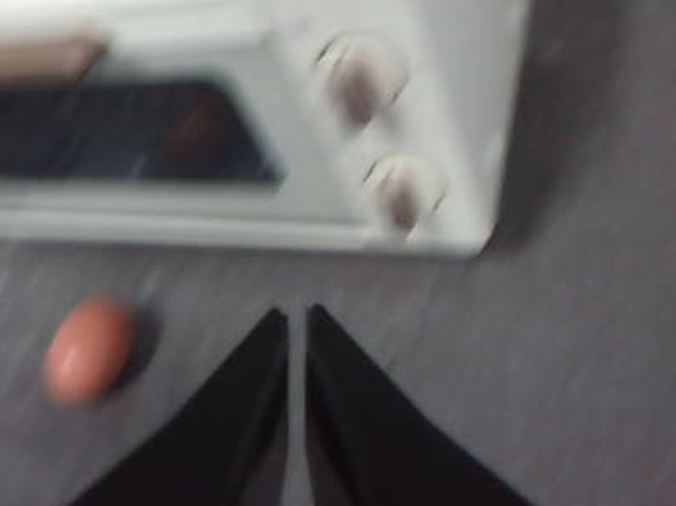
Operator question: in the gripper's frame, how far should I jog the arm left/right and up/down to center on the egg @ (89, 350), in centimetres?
11.1 centimetres left / 18.3 centimetres down
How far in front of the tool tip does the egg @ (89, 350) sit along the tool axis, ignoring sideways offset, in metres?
0.246 metres
